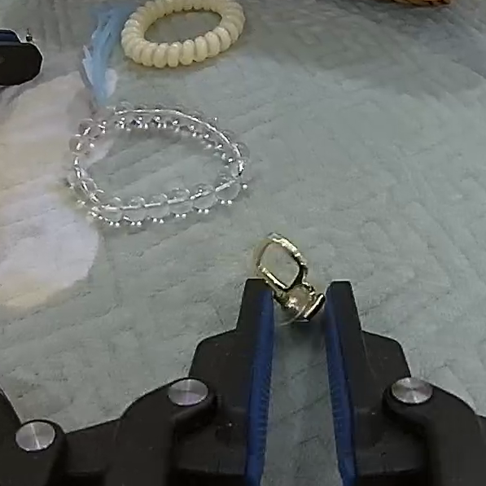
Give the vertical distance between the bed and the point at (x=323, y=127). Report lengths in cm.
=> 0.0
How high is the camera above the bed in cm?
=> 12.0
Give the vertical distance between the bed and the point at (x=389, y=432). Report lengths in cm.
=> 3.6
